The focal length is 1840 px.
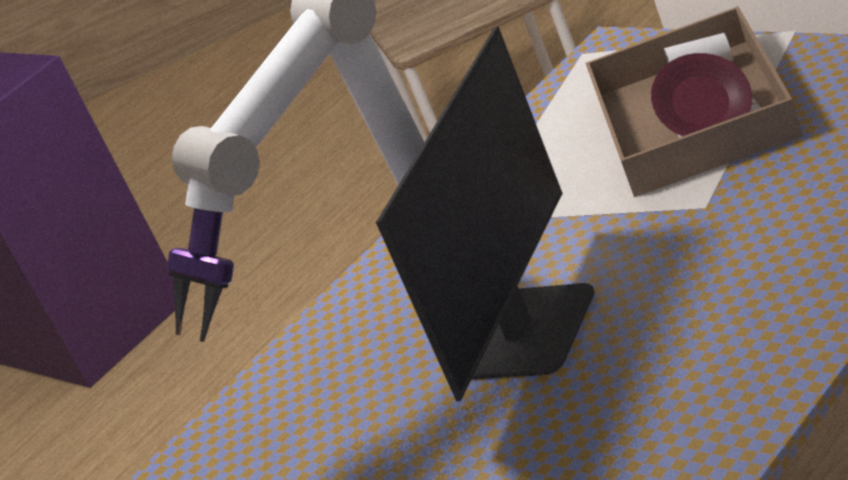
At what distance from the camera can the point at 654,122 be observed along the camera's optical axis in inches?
129.65

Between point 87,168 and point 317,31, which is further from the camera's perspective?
point 87,168

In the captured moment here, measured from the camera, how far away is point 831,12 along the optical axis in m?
3.575

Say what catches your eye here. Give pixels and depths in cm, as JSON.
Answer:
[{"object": "plate", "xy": [699, 92], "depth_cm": 320.6}]

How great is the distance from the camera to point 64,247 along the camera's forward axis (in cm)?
442.1

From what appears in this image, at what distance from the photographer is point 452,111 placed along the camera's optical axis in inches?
106.93

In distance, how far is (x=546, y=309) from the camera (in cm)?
291.2

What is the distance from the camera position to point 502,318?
9.371 feet

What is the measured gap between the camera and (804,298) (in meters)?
2.709

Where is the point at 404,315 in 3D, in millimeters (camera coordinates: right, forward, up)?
(-33, 3069, -126)

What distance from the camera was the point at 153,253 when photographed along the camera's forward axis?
4.619 meters

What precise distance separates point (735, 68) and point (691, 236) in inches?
15.86

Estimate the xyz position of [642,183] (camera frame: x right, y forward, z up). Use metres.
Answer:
(0.369, 3.101, 0.095)

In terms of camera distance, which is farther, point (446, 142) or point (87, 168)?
point (87, 168)

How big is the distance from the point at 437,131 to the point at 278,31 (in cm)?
339.6

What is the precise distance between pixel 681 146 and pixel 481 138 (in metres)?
0.442

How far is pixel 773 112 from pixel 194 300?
205.4 cm

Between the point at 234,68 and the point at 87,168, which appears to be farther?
the point at 234,68
